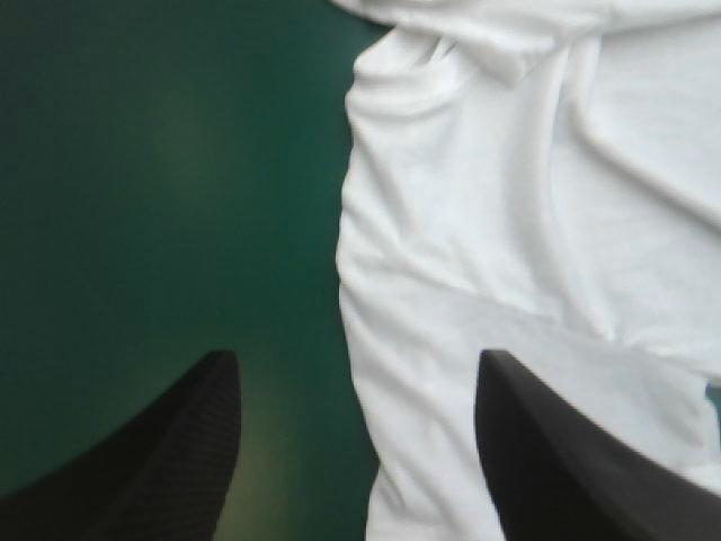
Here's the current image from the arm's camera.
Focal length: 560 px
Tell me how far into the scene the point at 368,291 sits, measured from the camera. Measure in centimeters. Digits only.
31.2
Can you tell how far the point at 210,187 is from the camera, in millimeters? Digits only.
346
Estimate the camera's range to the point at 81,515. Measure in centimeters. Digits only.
6.3
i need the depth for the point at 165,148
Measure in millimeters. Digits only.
358
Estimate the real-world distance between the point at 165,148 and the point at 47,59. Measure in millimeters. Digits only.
118
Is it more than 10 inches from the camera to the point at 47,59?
yes
